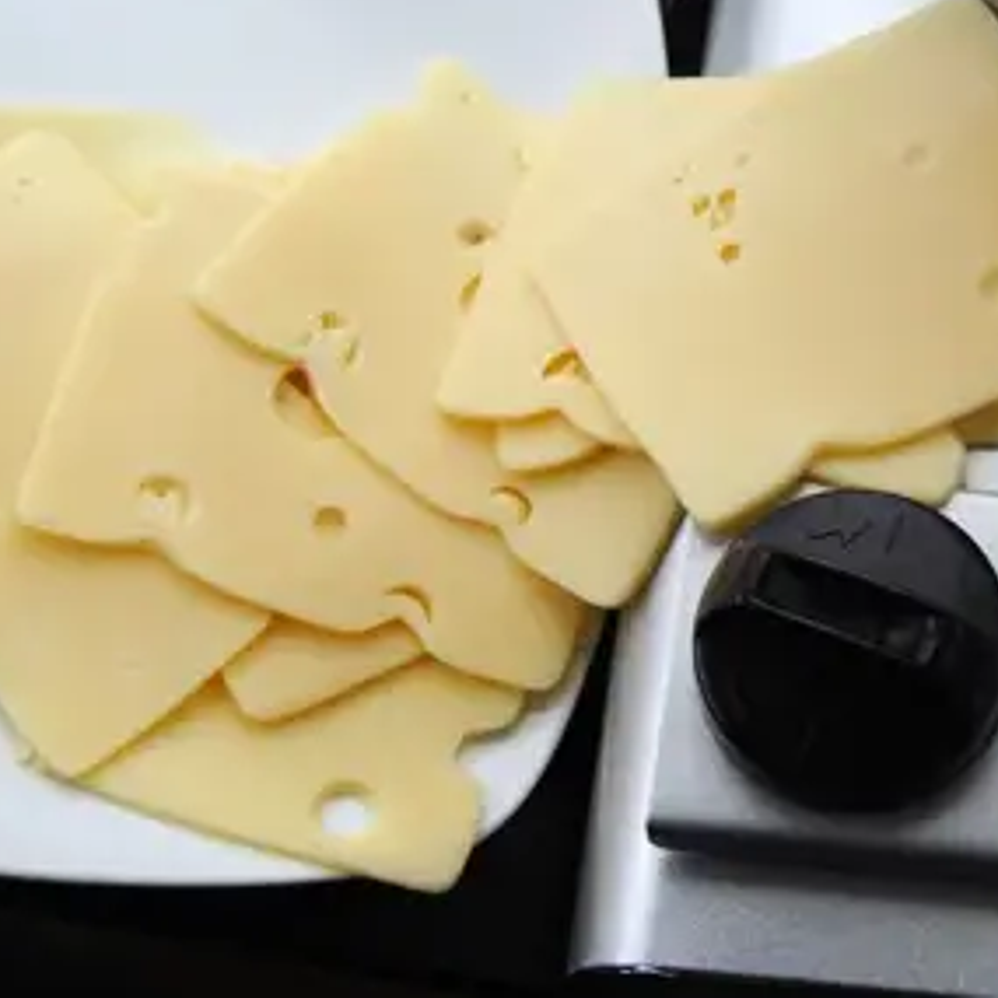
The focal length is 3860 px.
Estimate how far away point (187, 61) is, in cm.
74.9
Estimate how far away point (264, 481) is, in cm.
69.2
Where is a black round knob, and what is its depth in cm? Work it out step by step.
Position in the image: (856, 653)
Edge pixels: (779, 509), (933, 793)
Span in the image = √((933 − 779)² + (793 − 509)²) = 323 px
True span ≈ 5.0 cm
Depth = focal length × true span / span in the image = 3860 × 5.0 / 323 = 59.8 cm
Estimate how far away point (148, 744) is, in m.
0.679
